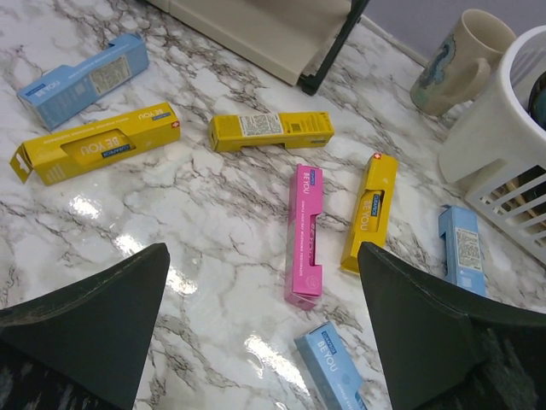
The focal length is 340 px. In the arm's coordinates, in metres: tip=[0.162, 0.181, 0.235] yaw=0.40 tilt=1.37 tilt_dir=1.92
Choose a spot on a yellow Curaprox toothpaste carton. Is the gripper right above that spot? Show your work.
Yellow Curaprox toothpaste carton: pixel (61, 155)
Where the gripper would land: (219, 328)
Gap right in the image: about -0.177 m
Gap up in the image: about 0.159 m
Image right, in the arm's axes = (cos(yaw), sin(yaw)) = (cos(0.40), sin(0.40)) = (0.921, 0.389)
Image up, in the arm's axes = (-sin(yaw), cos(yaw)) = (-0.389, 0.921)
Move = gap right * image right + gap up * image up = -0.177 * (0.921, 0.389) + 0.159 * (-0.389, 0.921) = (-0.225, 0.078) m
Target = tip + move = (0.162, 0.181) + (-0.225, 0.078) = (-0.063, 0.259) m
Distance to move = sqrt((-0.225)^2 + 0.078^2) = 0.238 m
Lined up (within 0.02 m)? 0.238 >= 0.02, so no
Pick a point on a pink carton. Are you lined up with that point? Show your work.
Pink carton: pixel (304, 275)
Where the gripper would land: (219, 328)
Gap right in the image: about 0.082 m
Gap up in the image: about 0.049 m
Image right, in the arm's axes = (cos(yaw), sin(yaw)) = (cos(0.40), sin(0.40)) = (0.921, 0.389)
Image up, in the arm's axes = (-sin(yaw), cos(yaw)) = (-0.389, 0.921)
Move = gap right * image right + gap up * image up = 0.082 * (0.921, 0.389) + 0.049 * (-0.389, 0.921) = (0.056, 0.077) m
Target = tip + move = (0.162, 0.181) + (0.056, 0.077) = (0.218, 0.258) m
Distance to move = sqrt(0.056^2 + 0.077^2) = 0.095 m
Lined up (within 0.02 m)? 0.095 >= 0.02, so no
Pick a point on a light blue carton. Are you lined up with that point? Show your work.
Light blue carton: pixel (55, 97)
Where the gripper would land: (219, 328)
Gap right in the image: about -0.204 m
Gap up in the image: about 0.235 m
Image right, in the arm's axes = (cos(yaw), sin(yaw)) = (cos(0.40), sin(0.40)) = (0.921, 0.389)
Image up, in the arm's axes = (-sin(yaw), cos(yaw)) = (-0.389, 0.921)
Move = gap right * image right + gap up * image up = -0.204 * (0.921, 0.389) + 0.235 * (-0.389, 0.921) = (-0.279, 0.137) m
Target = tip + move = (0.162, 0.181) + (-0.279, 0.137) = (-0.117, 0.318) m
Distance to move = sqrt((-0.279)^2 + 0.137^2) = 0.311 m
Lined up (within 0.02 m)? 0.311 >= 0.02, so no
